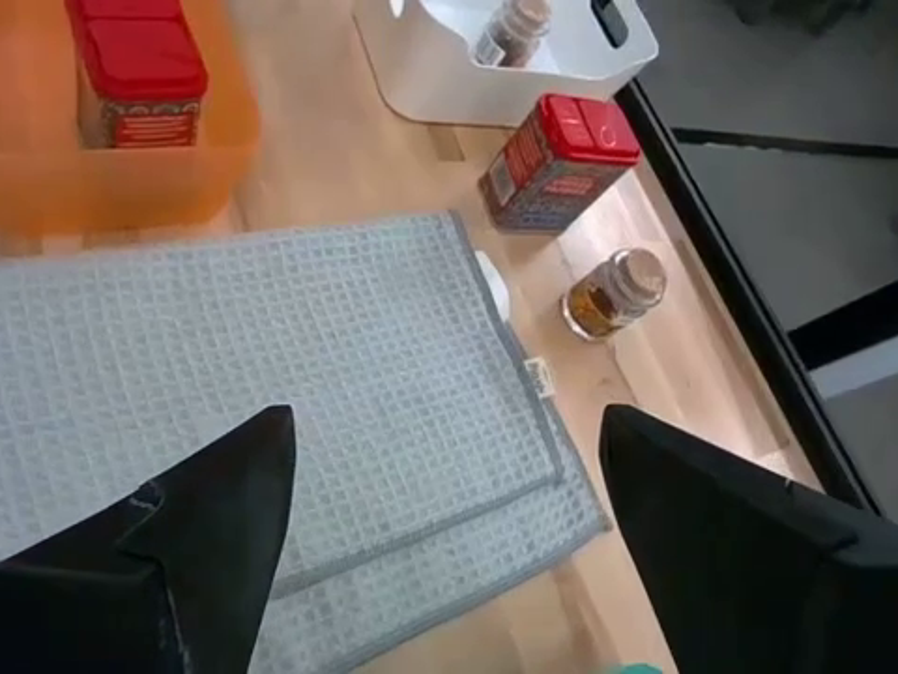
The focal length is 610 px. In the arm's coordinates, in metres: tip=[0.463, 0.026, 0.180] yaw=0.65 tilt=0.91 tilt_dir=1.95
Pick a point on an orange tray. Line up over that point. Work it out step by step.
Orange tray: at (57, 188)
Spot straight below the gripper: (286, 570)
Gap right in the image: about -0.121 m
Gap up in the image: about 0.143 m
Image right, in the arm's axes = (cos(yaw), sin(yaw)) = (cos(0.65), sin(0.65)) = (0.796, 0.605)
Image up, in the arm's axes = (-sin(yaw), cos(yaw)) = (-0.605, 0.796)
Move = gap right * image right + gap up * image up = -0.121 * (0.796, 0.605) + 0.143 * (-0.605, 0.796) = (-0.183, 0.041) m
Target = tip + move = (0.463, 0.026) + (-0.183, 0.041) = (0.280, 0.067) m
Distance to move = sqrt((-0.183)^2 + 0.041^2) = 0.188 m
Lined up to begin with (within 0.02 m)? 0.188 >= 0.02, so no
